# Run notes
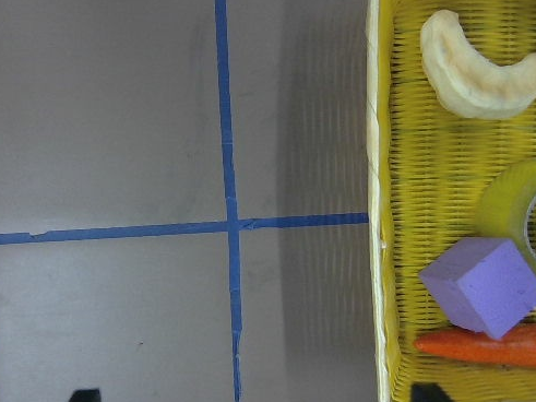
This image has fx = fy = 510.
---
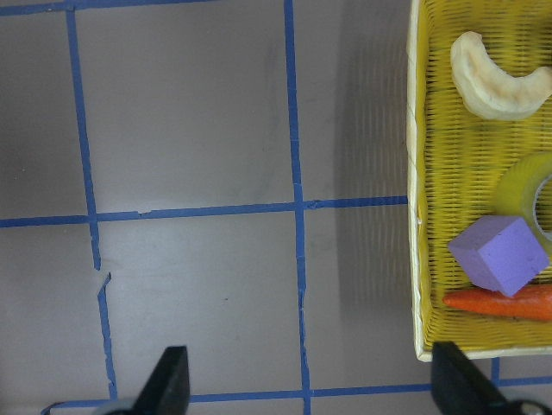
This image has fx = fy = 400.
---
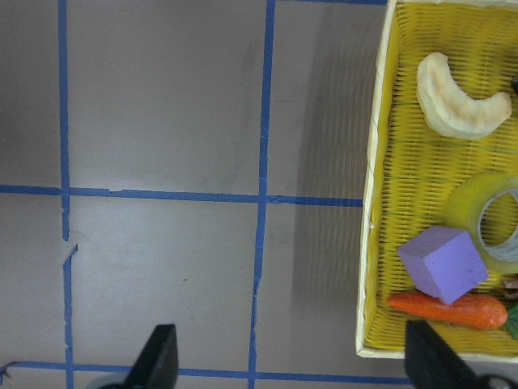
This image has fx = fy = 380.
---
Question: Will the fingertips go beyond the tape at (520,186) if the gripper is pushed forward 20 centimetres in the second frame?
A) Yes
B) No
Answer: B

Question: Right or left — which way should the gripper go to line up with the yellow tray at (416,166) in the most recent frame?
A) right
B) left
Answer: A

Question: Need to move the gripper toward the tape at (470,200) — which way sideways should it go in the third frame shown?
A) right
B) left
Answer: A

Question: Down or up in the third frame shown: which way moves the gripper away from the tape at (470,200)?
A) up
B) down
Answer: B

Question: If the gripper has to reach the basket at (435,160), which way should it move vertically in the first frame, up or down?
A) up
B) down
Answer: A

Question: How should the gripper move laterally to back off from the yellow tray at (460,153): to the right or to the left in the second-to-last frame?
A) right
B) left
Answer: B

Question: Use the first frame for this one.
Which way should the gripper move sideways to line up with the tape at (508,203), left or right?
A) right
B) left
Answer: A

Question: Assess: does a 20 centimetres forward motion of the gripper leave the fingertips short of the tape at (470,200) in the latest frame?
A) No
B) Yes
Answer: B

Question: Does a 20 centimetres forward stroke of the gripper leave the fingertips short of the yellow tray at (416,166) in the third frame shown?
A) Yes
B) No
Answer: A

